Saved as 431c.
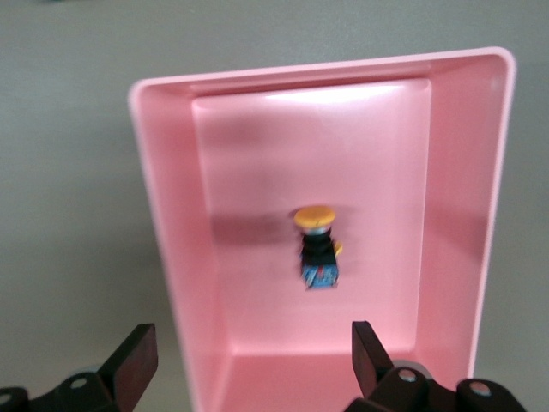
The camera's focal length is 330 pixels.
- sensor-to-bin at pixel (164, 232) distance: 256 millimetres
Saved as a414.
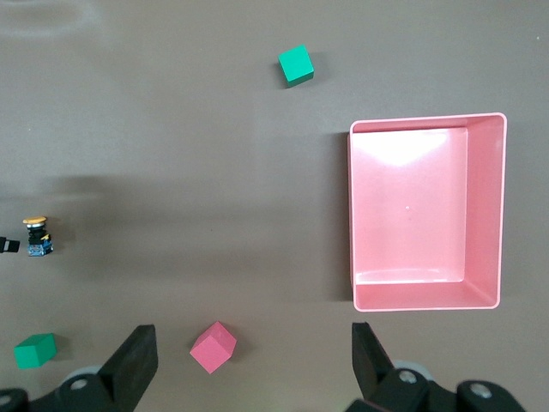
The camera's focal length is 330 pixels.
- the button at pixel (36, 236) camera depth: 671 millimetres
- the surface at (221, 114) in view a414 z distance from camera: 640 millimetres
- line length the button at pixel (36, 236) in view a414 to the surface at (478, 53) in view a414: 919 millimetres
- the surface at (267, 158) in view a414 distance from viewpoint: 646 millimetres
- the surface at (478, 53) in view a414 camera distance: 588 millimetres
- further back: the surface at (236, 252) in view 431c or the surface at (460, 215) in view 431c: the surface at (236, 252) in view 431c
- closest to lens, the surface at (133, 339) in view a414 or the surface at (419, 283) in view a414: the surface at (133, 339) in view a414
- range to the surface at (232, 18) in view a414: 614 millimetres
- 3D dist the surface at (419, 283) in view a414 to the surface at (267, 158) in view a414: 387 millimetres
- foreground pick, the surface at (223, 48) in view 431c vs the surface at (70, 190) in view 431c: the surface at (223, 48) in view 431c
